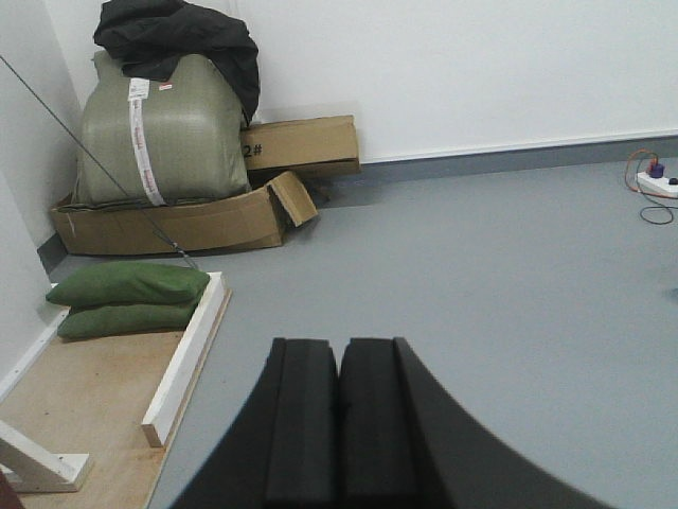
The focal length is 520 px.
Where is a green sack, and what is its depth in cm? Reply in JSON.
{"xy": [111, 281], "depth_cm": 160.0}
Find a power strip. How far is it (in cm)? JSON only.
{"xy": [660, 186], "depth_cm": 209.6}
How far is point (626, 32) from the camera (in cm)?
213.3
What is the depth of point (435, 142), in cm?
240.4
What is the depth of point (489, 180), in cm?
238.0
